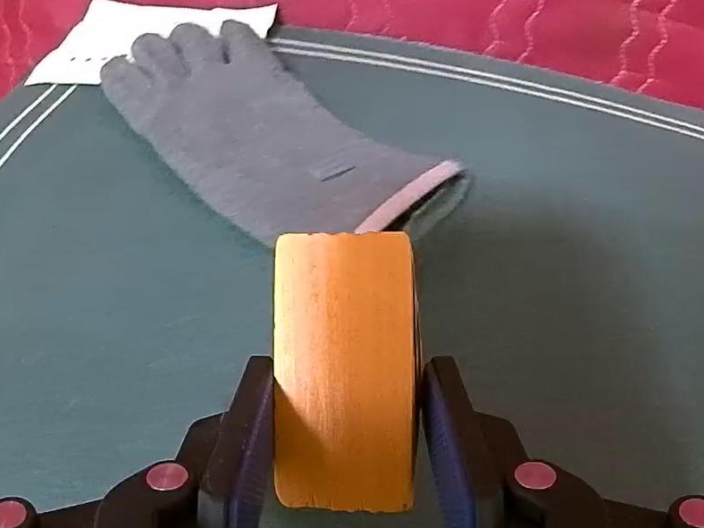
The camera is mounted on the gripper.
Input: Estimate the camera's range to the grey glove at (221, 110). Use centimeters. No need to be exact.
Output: 25 centimeters
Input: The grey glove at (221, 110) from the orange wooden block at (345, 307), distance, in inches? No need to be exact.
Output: 7 inches
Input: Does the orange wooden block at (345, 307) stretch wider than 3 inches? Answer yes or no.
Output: no
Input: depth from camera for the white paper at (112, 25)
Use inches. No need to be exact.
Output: 13 inches
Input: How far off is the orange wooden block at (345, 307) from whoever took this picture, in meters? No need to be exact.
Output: 0.11 meters
